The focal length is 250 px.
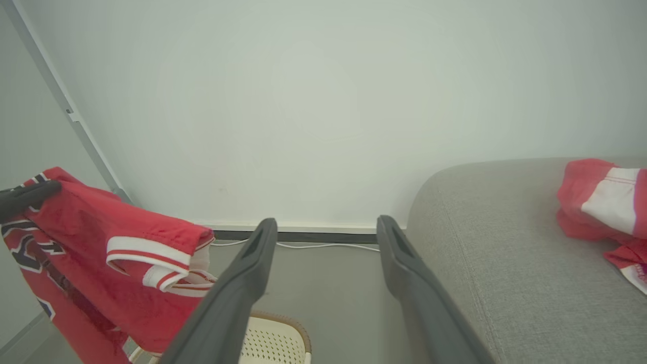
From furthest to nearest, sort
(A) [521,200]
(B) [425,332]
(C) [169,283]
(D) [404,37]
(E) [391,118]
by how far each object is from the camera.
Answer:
(E) [391,118] → (D) [404,37] → (A) [521,200] → (C) [169,283] → (B) [425,332]

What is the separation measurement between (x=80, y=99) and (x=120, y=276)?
0.794 m

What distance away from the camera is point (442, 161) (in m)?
0.624

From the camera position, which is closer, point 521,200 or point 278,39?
point 521,200

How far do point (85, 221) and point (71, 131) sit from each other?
774 millimetres

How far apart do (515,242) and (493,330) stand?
10.9 centimetres

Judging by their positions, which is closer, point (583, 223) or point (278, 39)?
point (583, 223)

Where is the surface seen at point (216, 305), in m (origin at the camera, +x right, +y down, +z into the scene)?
(-0.028, 0.028, 0.066)

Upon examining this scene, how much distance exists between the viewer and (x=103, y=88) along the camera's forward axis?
2.199 feet

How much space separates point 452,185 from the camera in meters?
0.419

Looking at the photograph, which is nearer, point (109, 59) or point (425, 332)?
point (425, 332)

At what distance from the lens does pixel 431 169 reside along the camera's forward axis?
25.27 inches

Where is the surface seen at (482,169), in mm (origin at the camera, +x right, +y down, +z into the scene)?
(283, -58, 437)

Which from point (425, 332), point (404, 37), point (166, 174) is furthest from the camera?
point (166, 174)

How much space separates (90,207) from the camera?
0.195 meters

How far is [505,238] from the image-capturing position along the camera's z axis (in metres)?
0.282

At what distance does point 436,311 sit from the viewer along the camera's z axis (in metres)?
0.069

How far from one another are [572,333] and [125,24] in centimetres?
92.8

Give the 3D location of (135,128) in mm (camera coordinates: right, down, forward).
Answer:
(-553, -217, 726)

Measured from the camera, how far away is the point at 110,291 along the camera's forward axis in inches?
8.91

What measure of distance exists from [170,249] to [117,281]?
0.280 ft

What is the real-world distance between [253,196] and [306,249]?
0.798 ft

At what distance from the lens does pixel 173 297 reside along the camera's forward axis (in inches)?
9.67
